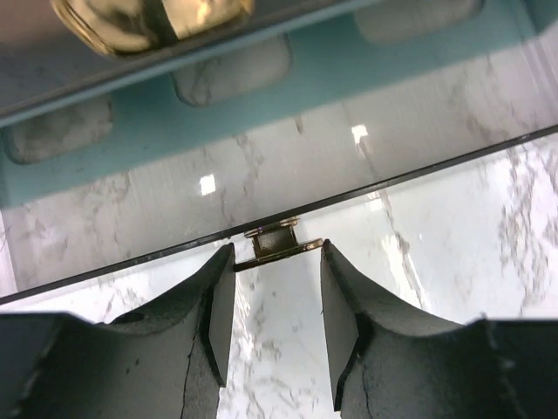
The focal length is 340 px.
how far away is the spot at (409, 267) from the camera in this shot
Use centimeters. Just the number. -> 18.1
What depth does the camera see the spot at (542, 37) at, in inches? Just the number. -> 7.3
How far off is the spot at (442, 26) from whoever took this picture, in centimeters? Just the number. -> 19.1
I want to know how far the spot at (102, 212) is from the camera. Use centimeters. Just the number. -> 19.9
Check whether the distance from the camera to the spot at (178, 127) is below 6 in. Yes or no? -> No
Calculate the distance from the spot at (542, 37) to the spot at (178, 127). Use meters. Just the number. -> 0.209
